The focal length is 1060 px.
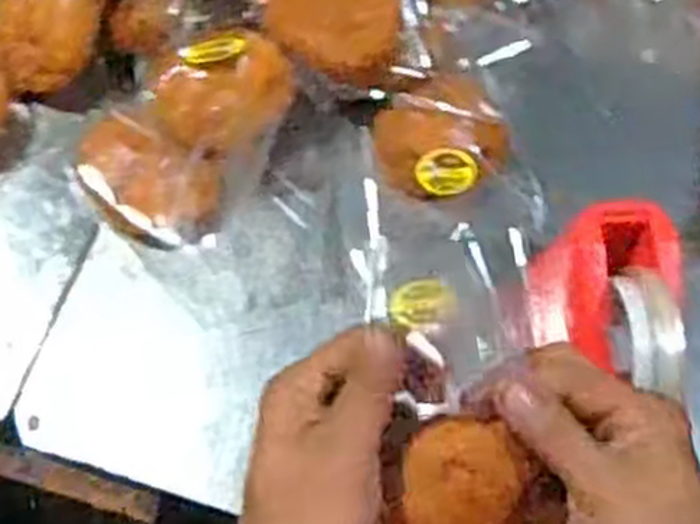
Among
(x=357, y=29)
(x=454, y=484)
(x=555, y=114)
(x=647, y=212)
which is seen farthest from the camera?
(x=555, y=114)

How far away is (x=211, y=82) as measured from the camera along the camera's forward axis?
0.706m

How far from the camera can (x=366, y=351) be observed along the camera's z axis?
0.420 meters

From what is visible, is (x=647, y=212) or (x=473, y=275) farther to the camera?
(x=473, y=275)

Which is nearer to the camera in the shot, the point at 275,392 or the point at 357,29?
the point at 275,392

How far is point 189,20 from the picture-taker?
729mm

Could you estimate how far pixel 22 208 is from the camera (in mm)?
755

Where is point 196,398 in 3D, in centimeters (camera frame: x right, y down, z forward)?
(-10.2, 9.1, 70.8)

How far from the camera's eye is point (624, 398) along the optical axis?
16.82 inches

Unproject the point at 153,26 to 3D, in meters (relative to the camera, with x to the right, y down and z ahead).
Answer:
(-0.138, -0.165, 0.735)

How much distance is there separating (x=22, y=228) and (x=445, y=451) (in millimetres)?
433

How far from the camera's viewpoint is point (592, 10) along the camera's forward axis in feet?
2.755

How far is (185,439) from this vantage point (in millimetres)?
696

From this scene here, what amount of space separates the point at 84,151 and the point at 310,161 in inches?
6.31

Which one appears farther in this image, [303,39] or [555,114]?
[555,114]

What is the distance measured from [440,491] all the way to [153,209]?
0.361 metres

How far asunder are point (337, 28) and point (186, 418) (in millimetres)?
280

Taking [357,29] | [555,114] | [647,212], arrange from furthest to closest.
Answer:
1. [555,114]
2. [357,29]
3. [647,212]

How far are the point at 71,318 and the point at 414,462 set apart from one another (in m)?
0.370

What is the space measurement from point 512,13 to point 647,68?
11.5 centimetres

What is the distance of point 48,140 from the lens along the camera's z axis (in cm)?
76.4

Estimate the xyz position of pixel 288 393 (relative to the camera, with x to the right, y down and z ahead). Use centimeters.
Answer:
(-2.5, 5.3, 43.2)

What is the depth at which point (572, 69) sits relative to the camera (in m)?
0.828
